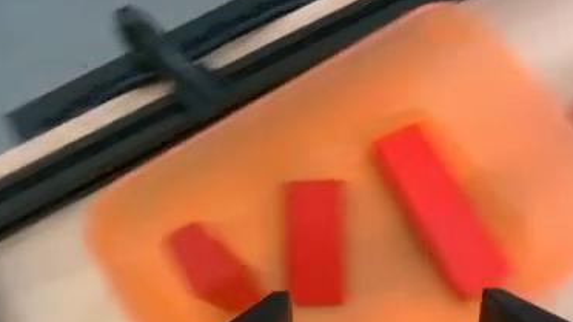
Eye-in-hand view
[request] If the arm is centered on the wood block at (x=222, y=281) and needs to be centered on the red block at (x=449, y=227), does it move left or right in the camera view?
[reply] Right
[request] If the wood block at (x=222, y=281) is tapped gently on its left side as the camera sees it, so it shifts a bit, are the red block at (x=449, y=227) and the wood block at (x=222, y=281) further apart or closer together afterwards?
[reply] Closer together
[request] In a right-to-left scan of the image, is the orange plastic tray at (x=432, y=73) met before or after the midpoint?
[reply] Before
